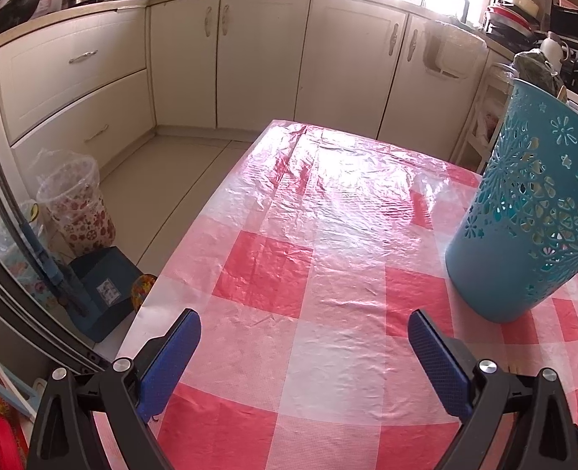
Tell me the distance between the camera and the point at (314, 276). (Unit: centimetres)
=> 16.7 centimetres
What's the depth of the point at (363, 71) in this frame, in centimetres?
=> 83.3 centimetres
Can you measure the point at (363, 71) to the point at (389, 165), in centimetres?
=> 80.0 centimetres
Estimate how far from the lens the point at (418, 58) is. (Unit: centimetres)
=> 73.0 centimetres
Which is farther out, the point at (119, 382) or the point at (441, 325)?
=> The point at (441, 325)
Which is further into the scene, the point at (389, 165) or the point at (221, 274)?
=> The point at (389, 165)
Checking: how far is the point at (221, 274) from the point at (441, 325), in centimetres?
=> 15.1 centimetres
